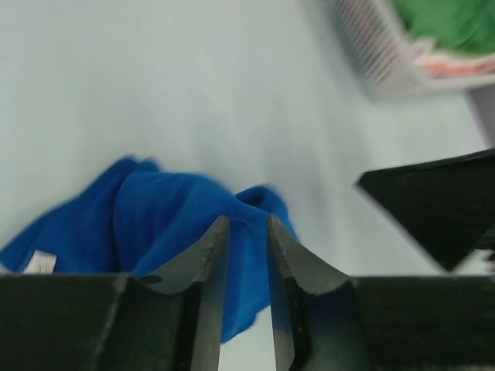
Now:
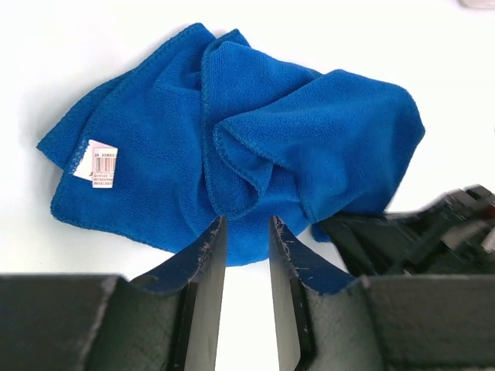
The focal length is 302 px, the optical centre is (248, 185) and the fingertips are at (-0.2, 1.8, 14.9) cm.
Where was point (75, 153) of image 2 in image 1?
[23, 261]
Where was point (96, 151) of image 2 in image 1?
[40, 258]
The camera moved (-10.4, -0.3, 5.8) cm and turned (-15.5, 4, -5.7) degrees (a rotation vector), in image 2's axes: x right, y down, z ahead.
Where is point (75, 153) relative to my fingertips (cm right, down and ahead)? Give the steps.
Same point in image 1: (23, 261)
Lens distortion: small
Without the rotation = (23, 261) rotated by (15.5, -4, 5.7) degrees = (-9, 155)
Disparity in x = -9 − 75 = -84 px
Pixels from centre = -9 − 248 = -257 px
Depth = (focal length × move right − pixels from centre × move ahead) ÷ disparity = (302 × (-10.4) − (-257) × 5.8) ÷ (-84) = (-3140.8 − (-1490.6)) ÷ (-84) = -1650.2 ÷ (-84) = 19.6 cm
Right of the camera = (x − centre x) × depth ÷ focal length = (75 − 248) × 19.6 ÷ 302 = -11.2 cm
Down from the camera = (y − centre y) × depth ÷ focal length = (153 − 185) × 19.6 ÷ 302 = -2.1 cm
From the fingertips = (right, down, depth) − fingertips = (-11.2, -2.1, 19.6) − (-0.2, 1.8, 14.9) = (-11.0, -3.9, 4.7) cm
If I closed now, would that point be between the fingertips? no
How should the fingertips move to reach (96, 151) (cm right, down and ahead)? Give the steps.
Same point in image 1: (40, 258)
Lens distortion: small
Without the rotation = (40, 258) rotated by (15.5, -4, 5.7) degrees = (9, 154)
Disparity in x = 9 − 96 = -87 px
Pixels from centre = 9 − 248 = -239 px
Depth = (focal length × move right − pixels from centre × move ahead) ÷ disparity = (302 × (-10.4) − (-239) × 5.8) ÷ (-87) = (-3140.8 − (-1386.2)) ÷ (-87) = -1754.6 ÷ (-87) = 20.2 cm
Right of the camera = (x − centre x) × depth ÷ focal length = (96 − 248) × 20.2 ÷ 302 = -10.2 cm
Down from the camera = (y − centre y) × depth ÷ focal length = (151 − 185) × 20.2 ÷ 302 = -2.3 cm
From the fingertips = (right, down, depth) − fingertips = (-10.2, -2.3, 20.2) − (-0.2, 1.8, 14.9) = (-10.0, -4.1, 5.3) cm
If I closed now, would that point be between the fingertips? no
